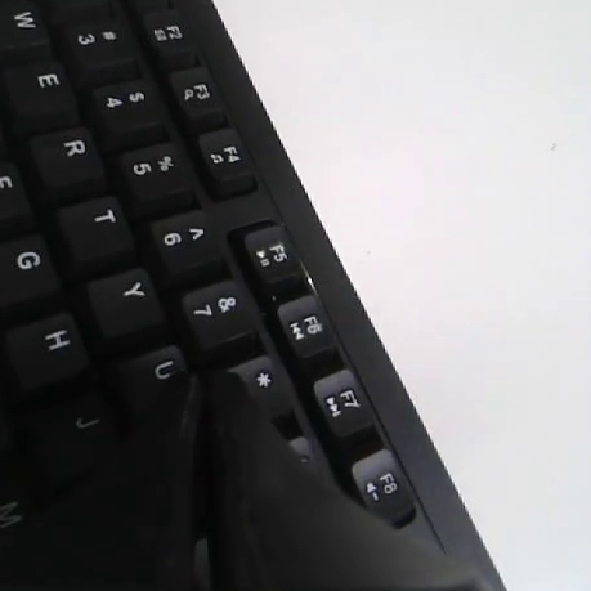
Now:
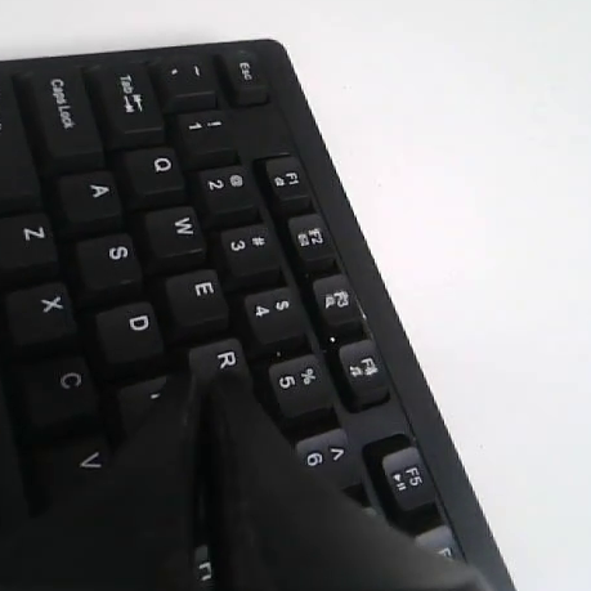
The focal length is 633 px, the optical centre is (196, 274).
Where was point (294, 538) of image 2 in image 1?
on the gripper
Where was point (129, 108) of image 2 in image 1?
out of view
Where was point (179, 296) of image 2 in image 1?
[20, 87]
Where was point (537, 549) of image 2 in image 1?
[428, 345]
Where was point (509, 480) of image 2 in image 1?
[398, 284]
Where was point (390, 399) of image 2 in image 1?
[257, 188]
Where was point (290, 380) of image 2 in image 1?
[145, 167]
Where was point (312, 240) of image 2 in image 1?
[169, 36]
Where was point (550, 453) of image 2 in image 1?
[441, 259]
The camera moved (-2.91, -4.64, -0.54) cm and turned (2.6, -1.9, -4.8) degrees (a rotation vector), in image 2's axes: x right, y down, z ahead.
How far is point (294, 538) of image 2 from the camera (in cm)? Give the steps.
Match in image 1: it moves with the camera, so can't triangulate
Depth ≈ 6.3 cm
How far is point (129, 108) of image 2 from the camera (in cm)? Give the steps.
Match in image 1: out of view, so can't triangulate
Depth ≈ 17.8 cm
